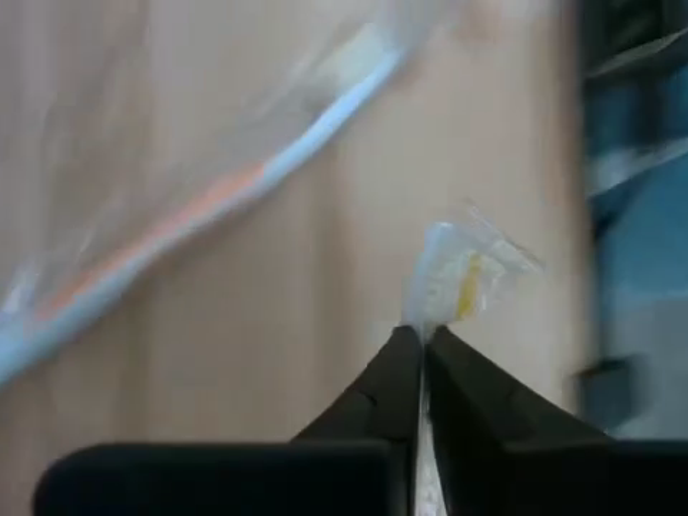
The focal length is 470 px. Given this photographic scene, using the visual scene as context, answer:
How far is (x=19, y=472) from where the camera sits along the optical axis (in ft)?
0.31

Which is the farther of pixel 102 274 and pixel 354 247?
pixel 354 247

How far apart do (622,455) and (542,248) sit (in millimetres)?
161

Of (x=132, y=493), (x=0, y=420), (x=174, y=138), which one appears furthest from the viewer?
(x=174, y=138)

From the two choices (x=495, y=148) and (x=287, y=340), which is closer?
(x=287, y=340)

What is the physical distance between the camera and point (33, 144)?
10.0 centimetres

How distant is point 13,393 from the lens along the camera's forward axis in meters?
0.10

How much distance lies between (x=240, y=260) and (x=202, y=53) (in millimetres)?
53

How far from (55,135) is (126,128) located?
0.01m

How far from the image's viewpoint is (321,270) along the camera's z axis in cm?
13.0

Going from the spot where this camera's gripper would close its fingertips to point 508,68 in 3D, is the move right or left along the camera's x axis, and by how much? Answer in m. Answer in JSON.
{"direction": "right", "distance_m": 0.047}

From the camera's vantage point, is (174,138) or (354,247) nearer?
(174,138)

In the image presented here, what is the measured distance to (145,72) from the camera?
0.11 meters

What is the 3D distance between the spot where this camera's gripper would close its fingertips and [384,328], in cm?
2.9

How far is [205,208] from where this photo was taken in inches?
4.57

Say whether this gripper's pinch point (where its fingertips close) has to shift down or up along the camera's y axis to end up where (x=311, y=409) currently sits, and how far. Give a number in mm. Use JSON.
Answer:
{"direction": "down", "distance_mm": 20}

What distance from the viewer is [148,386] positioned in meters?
0.11

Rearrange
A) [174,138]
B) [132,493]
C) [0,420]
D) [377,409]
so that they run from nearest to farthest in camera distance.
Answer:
[132,493] → [377,409] → [0,420] → [174,138]

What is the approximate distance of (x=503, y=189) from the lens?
17.3cm

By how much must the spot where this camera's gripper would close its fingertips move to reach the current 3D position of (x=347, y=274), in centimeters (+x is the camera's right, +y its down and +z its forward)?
(-1.8, -1.5, 2.5)

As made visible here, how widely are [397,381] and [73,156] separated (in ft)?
0.27

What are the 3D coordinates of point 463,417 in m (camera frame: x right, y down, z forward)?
(0.019, 0.025, 0.070)

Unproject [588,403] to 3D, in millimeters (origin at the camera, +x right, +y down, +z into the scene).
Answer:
(103, 61, 186)

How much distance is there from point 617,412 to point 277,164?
180 millimetres

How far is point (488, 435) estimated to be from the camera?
0.06 meters

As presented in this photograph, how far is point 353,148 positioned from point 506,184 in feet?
0.23

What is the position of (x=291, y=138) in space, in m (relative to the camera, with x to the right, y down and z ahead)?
(-0.014, -0.032, 0.128)
